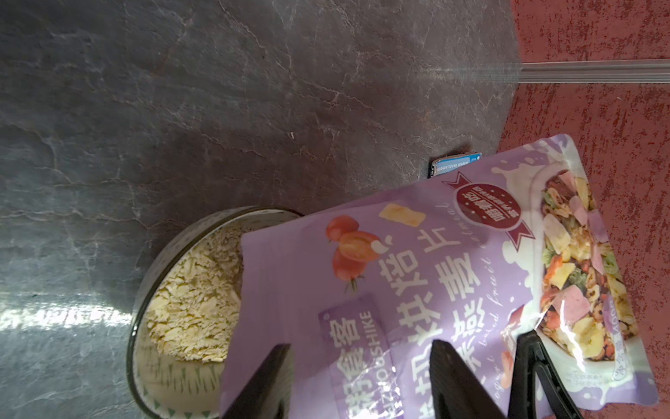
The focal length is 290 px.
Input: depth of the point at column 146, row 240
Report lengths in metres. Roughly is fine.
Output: 0.18 m
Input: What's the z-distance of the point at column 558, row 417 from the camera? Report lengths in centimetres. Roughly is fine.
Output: 17 cm
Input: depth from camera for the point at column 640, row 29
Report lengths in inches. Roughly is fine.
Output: 19 in
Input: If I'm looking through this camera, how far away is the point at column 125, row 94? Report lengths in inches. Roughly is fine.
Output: 6 in
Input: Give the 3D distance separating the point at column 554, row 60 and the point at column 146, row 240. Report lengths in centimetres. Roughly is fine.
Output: 84 cm
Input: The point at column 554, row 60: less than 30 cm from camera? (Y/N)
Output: N
